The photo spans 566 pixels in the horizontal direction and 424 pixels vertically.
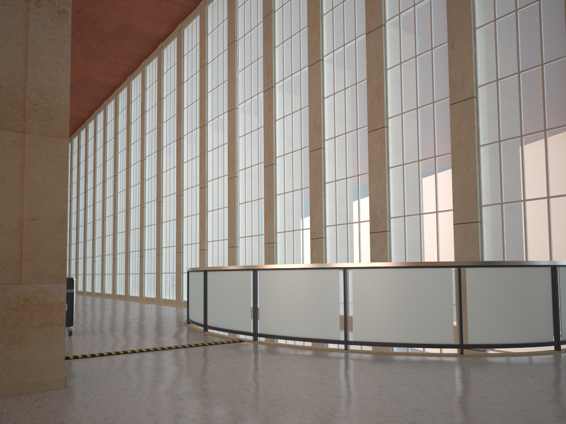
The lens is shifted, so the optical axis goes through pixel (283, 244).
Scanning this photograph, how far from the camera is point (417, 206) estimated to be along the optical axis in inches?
602

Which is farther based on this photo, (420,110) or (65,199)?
(420,110)

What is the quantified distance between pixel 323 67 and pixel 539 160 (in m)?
9.80

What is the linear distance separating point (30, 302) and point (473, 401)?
5.87 m

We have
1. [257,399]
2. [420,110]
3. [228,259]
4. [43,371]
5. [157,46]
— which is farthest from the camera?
[157,46]

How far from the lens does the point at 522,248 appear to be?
12.5 metres

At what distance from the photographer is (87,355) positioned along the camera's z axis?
30.7 ft

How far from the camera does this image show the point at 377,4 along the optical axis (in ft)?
55.0

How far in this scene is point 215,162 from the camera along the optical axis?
26483 millimetres

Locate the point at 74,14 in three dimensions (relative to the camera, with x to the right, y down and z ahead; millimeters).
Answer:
(-12556, -13858, 29512)

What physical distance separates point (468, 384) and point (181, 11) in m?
28.9

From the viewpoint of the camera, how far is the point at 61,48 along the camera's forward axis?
7034 millimetres

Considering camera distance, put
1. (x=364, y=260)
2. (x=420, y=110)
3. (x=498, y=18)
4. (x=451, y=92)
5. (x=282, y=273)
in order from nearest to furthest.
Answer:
(x=282, y=273), (x=498, y=18), (x=451, y=92), (x=420, y=110), (x=364, y=260)

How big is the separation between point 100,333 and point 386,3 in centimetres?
1397

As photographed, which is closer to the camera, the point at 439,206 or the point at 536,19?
the point at 536,19

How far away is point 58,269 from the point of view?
22.5 feet

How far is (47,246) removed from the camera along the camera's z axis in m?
6.78

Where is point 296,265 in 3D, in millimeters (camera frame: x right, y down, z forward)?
(290, 467, 10478)

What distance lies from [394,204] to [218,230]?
1222 cm

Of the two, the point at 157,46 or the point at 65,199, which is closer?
the point at 65,199

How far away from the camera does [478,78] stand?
44.9 feet

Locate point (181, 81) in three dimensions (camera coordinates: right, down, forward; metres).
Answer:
(-6.32, -10.05, 30.29)

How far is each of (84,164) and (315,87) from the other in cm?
3783
